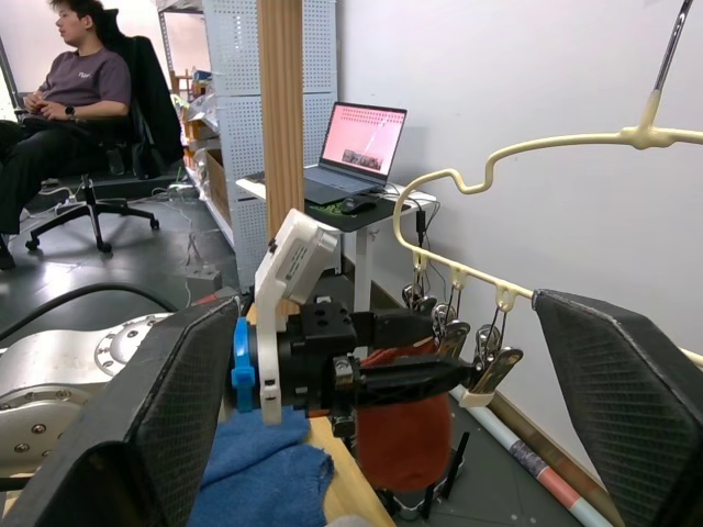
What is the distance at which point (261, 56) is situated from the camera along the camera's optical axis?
46.6cm

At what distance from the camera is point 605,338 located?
0.256 feet

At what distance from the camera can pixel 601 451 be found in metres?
0.079

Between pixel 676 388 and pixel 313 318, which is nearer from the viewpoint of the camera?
pixel 676 388

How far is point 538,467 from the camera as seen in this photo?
106.9 centimetres

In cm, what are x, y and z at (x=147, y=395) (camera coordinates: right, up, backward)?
(-3.0, -2.0, -6.3)

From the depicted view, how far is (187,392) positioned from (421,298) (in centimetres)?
22.8

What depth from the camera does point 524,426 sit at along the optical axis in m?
1.151

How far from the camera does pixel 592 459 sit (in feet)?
0.271

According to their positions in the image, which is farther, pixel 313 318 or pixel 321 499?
pixel 321 499

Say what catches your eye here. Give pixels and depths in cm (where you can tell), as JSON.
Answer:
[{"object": "laptop", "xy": [353, 147], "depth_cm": 138.5}, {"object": "seated person", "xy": [65, 94]}]

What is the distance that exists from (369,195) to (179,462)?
1158mm

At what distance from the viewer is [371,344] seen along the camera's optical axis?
0.273 m

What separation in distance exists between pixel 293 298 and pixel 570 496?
1.089 m

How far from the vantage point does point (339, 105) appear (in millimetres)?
1451

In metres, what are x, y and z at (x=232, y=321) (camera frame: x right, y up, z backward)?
(-0.028, -0.014, -0.100)

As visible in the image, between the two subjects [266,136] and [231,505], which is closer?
[231,505]
